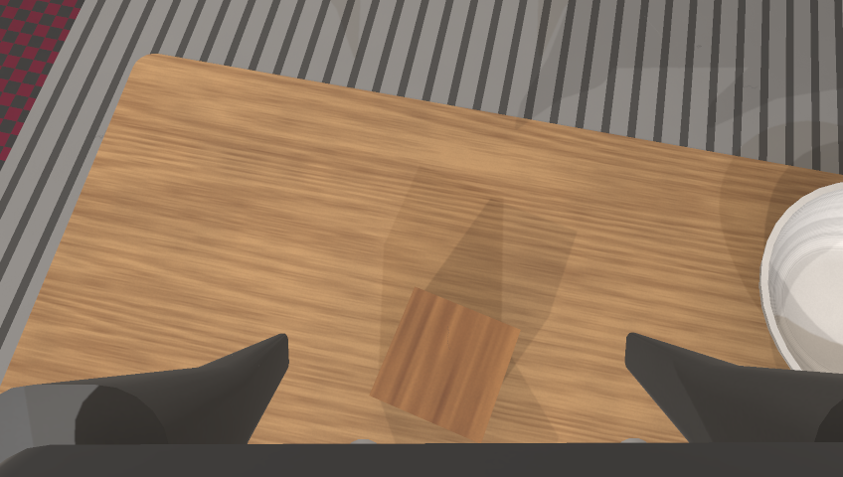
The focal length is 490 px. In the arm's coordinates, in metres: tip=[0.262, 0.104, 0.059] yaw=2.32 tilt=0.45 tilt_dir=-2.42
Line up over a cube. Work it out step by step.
Cube: pixel (446, 364)
Spot straight below the gripper: (444, 359)
Error right in the picture ≈ 0.001 m
Error up in the picture ≈ -0.002 m
Picture right, in the arm's axes = (cos(yaw), sin(yaw)) = (cos(2.32), sin(2.32)) = (-0.681, 0.732)
Picture up, in the arm's axes = (-sin(yaw), cos(yaw)) = (-0.732, -0.681)
Move = error right × picture right + error up × picture up = 0.001 × (-0.681, 0.732) + (-0.002) × (-0.732, -0.681) = (0.001, 0.002) m
New position = tip + move = (0.262, 0.104) + (0.001, 0.002) = (0.263, 0.106) m
Length of the move = √(0.001² + 0.002²) = 0.002 m
Lined up before moving (within 0.02 m)? 0.002 < 0.02, so yes
